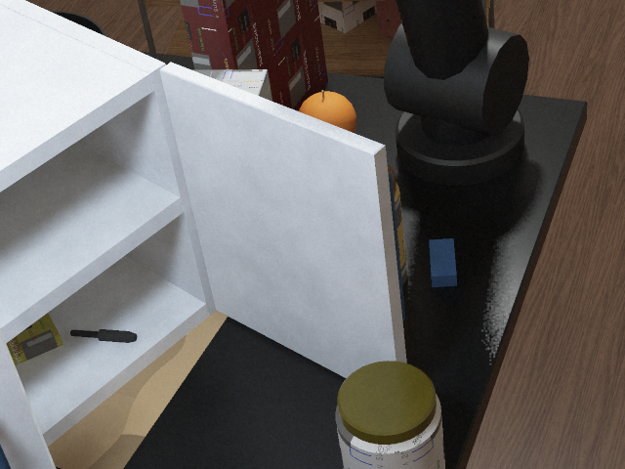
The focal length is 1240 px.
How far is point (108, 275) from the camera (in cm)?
126.8
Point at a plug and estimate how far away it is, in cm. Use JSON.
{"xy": [106, 335], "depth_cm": 118.7}
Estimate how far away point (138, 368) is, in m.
1.179
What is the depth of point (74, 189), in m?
1.159
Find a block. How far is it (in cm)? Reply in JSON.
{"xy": [442, 263], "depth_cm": 122.7}
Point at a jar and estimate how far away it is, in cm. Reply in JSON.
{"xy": [390, 418], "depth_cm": 97.8}
